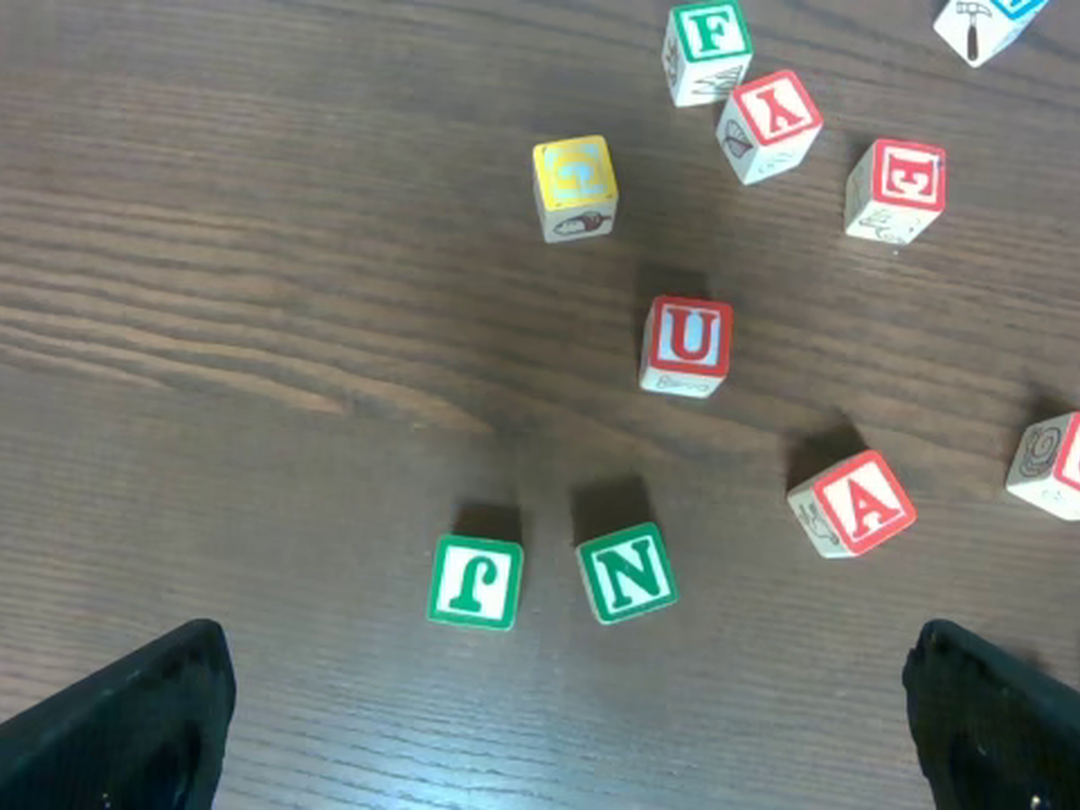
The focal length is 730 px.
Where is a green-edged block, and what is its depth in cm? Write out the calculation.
Position in the image: (631, 583)
Edges: (585, 587), (669, 561)
Size in pixels = √((669 - 585)² + (587 - 561)²) = 88 px
True size ≈ 3.1 cm
Distance from the camera = focal length × true size / size in pixels = 730 × 3.1 / 88 = 25.7 cm
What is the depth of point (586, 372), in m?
0.307
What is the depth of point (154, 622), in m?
0.279
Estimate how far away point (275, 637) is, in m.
0.279
